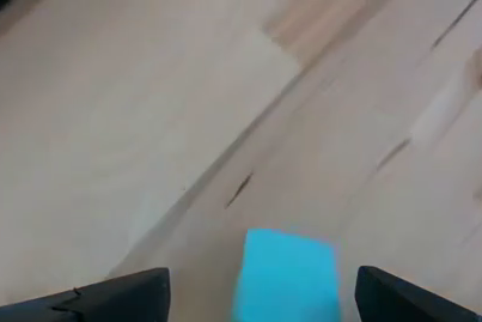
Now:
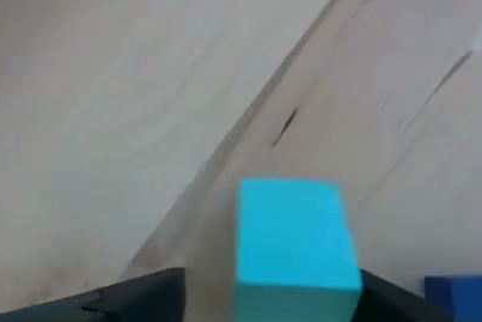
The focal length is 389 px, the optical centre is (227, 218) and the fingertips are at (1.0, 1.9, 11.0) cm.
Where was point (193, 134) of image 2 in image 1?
[158, 184]
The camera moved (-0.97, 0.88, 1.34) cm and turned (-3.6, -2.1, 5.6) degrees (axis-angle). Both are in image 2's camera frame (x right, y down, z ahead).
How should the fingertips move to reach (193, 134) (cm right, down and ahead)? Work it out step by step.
Same point in image 1: (158, 184)
Lens distortion: small
Corrected for the turn = (158, 184) rotated by (3.6, 2.1, -5.6) degrees = (168, 166)
Shift in y = 166 - 134 = 32 px
Pixels from centre = 166 - 218 = -52 px
Depth = (focal length × move down - pixels from centre × move ahead) / shift = (389 × 0.88 - (-52) × 1.34) / 32 = (342.32 - (-69.68)) / 32 = 412 / 32 = 12.9 cm
Right of the camera = (x - centre x) × depth / focal length = (193 - 227) × 12.9 / 389 = -1.1 cm
Down from the camera = (y - centre y) × depth / focal length = (134 - 218) × 12.9 / 389 = -2.8 cm
Offset = (right, down, depth) - fingertips = (-1.1, -2.8, 12.9) - (1.0, 1.9, 11.0) = (-2.1, -4.7, 1.9) cm
Would closing now pinch that exact spot? no
